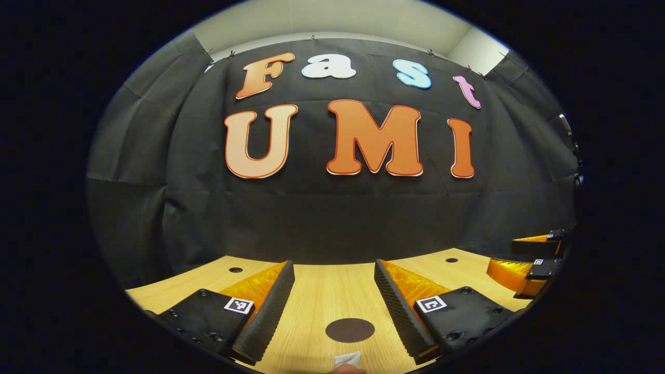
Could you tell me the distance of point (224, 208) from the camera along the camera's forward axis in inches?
18.67

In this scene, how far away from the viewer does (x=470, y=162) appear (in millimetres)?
540

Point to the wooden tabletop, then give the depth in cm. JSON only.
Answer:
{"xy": [317, 291], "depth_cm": 39.1}

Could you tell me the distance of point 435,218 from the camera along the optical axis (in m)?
0.549

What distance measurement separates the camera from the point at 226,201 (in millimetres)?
474

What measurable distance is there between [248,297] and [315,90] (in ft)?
2.021

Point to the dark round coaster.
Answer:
(349, 330)

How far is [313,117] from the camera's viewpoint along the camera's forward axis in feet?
1.575

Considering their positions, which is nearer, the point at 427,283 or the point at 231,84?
the point at 427,283

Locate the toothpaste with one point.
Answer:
[347,358]

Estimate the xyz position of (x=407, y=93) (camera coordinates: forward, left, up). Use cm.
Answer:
(50.0, -29.7, 43.5)

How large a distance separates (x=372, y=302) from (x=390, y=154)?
49.8 centimetres

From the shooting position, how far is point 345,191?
1.663 feet

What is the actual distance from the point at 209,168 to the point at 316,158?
1.246 ft

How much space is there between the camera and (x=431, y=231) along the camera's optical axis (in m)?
0.552

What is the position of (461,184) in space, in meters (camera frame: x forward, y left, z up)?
(0.549, -0.545, 0.030)

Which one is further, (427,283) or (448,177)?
(448,177)

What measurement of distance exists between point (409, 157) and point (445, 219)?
0.334 m

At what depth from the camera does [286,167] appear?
484 mm
